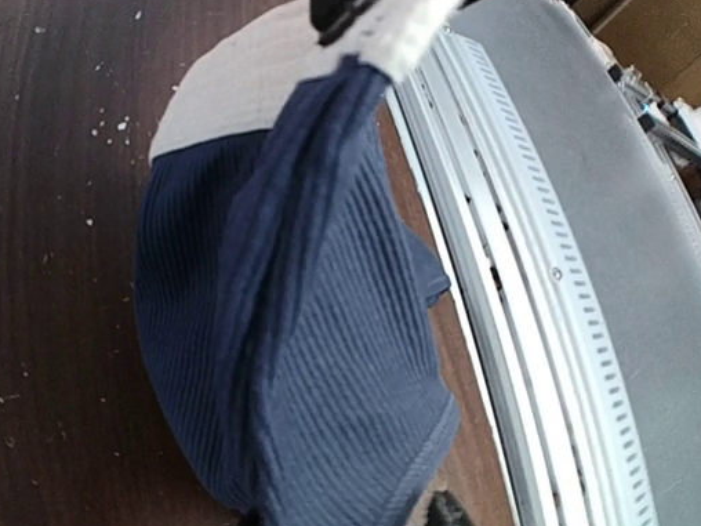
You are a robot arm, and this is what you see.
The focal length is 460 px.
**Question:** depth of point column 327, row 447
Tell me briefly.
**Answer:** About 3.2 in.

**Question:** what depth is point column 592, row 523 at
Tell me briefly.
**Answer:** Maybe 9.6 in.

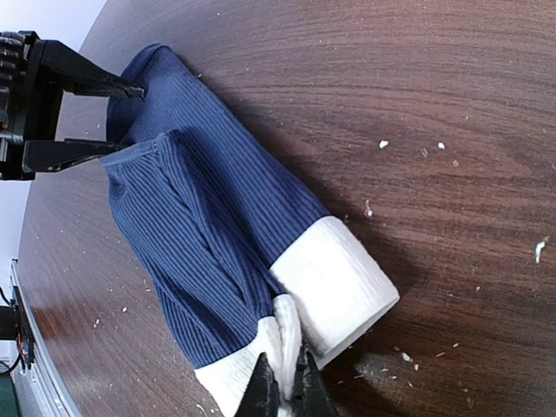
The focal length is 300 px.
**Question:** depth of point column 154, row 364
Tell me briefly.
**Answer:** About 5.7 in.

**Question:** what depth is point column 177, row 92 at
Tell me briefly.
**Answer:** Maybe 6.5 in.

